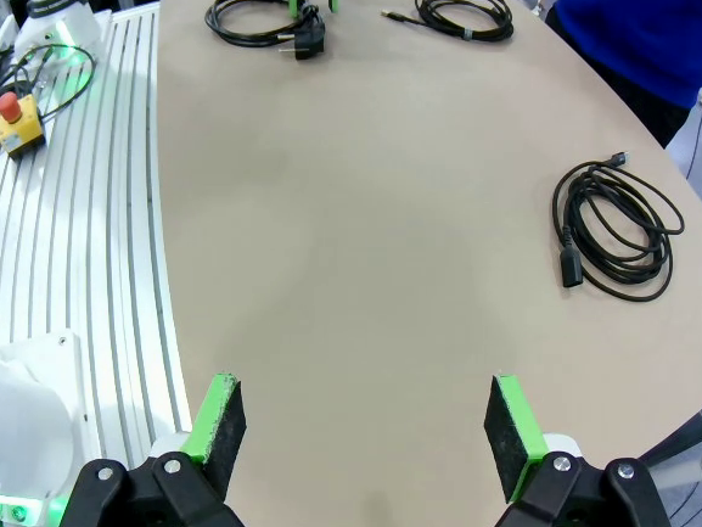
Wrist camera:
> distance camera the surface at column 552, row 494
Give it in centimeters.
About 7.9 cm.
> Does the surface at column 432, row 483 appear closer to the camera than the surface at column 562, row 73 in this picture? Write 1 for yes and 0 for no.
1
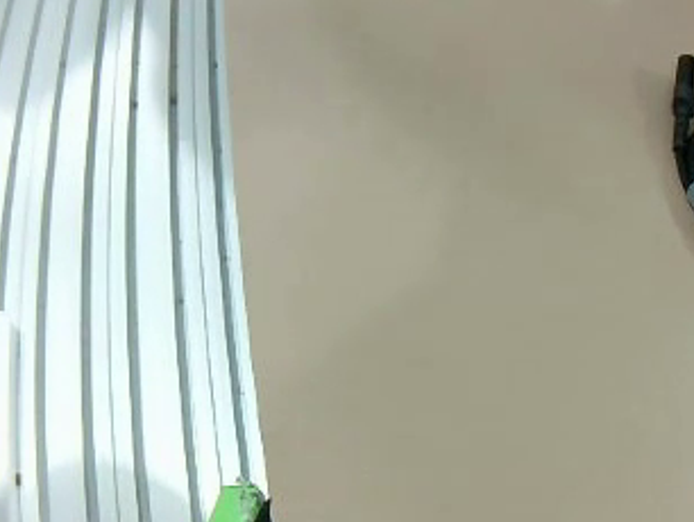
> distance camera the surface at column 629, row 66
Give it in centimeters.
About 41.5 cm.
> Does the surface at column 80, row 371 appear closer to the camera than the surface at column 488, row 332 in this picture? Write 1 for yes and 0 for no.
0
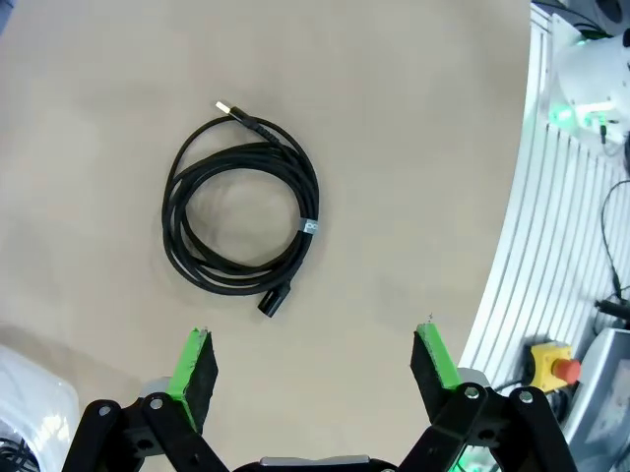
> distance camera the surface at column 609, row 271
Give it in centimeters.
About 54.6 cm.
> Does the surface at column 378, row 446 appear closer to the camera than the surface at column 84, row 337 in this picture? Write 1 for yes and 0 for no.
0
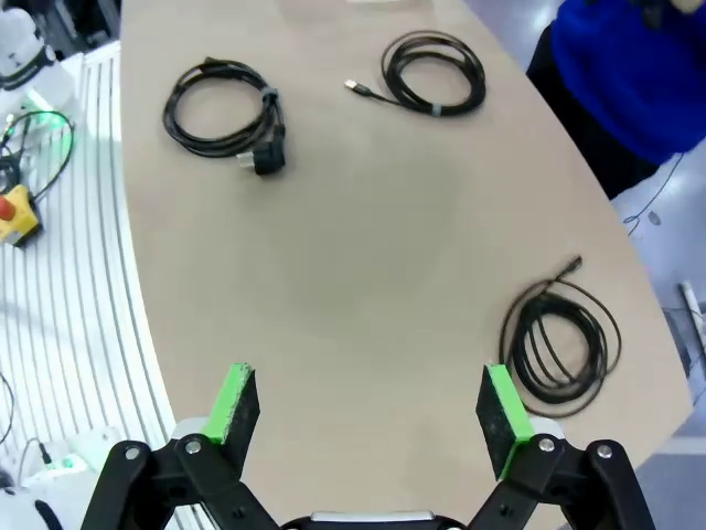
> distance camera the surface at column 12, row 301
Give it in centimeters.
About 51.4 cm.
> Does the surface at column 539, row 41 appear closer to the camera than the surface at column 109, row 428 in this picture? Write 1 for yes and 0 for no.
0
